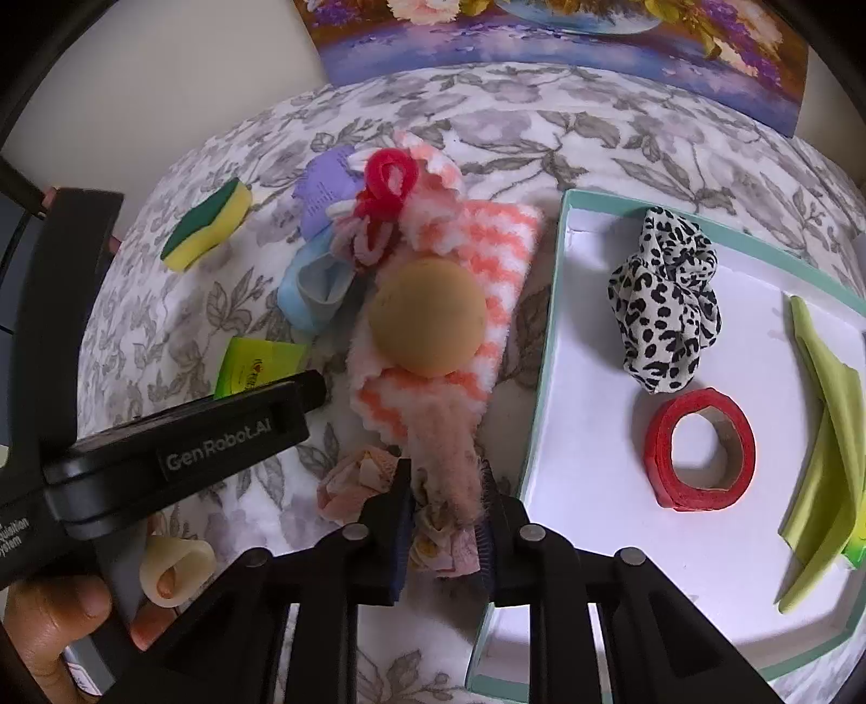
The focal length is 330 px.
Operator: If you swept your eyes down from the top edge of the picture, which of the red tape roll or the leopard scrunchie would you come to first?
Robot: the leopard scrunchie
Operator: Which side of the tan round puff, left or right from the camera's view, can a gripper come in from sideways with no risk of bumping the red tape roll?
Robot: left
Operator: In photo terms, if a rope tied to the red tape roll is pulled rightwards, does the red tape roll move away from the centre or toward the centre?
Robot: away from the centre
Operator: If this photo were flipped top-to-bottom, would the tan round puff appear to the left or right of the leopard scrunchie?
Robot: left
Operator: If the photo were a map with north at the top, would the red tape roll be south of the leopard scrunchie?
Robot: yes
